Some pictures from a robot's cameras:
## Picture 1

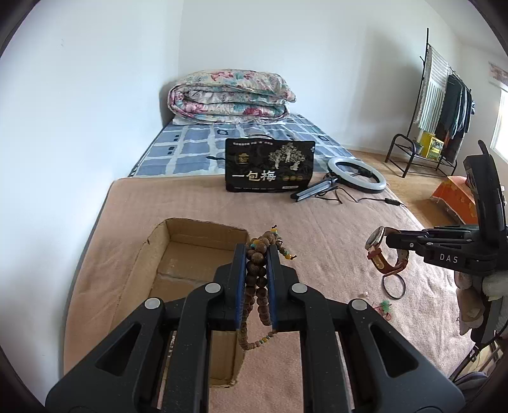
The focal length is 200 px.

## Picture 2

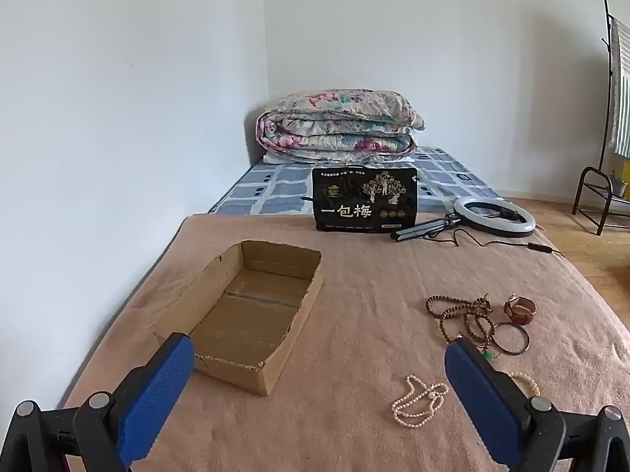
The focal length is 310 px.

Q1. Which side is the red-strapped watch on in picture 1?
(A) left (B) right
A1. B

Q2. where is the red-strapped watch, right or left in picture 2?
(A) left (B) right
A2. B

